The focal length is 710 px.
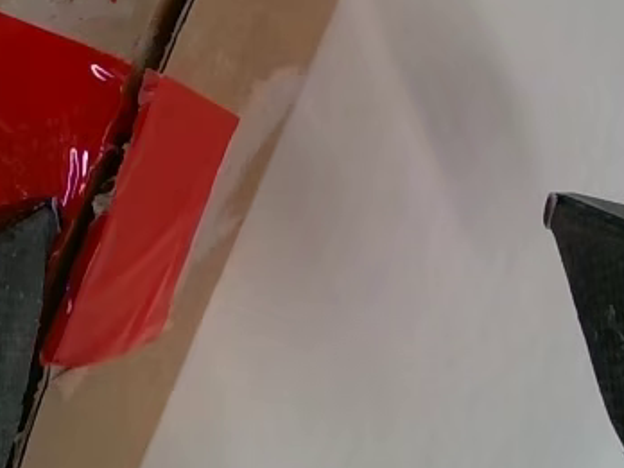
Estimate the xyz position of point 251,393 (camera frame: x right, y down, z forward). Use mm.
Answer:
(-13, 33, 153)

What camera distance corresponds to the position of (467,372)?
139 mm

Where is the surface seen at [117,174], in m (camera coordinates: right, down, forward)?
(-0.027, -0.008, 0.097)

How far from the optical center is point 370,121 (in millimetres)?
147

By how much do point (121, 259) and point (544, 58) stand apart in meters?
0.089

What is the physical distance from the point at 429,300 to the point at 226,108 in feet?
0.182

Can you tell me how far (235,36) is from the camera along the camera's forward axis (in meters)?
0.111

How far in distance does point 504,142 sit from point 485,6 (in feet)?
0.092

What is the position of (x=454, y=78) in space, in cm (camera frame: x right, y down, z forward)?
(2.8, -3.2, 14.2)

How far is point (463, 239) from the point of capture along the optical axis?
14.0 cm

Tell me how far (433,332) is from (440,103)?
0.045 meters

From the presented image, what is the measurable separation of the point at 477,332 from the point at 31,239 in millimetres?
86

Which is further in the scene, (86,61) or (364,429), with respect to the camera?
(364,429)

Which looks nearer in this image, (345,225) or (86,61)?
(86,61)

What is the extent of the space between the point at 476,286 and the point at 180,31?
0.075 m

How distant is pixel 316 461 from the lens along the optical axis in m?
0.149

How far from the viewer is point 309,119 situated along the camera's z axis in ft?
0.493

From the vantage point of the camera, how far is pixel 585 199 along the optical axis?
3.80 inches

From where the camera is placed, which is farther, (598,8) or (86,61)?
(598,8)

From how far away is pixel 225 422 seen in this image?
15.5cm

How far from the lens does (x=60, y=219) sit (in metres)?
0.094
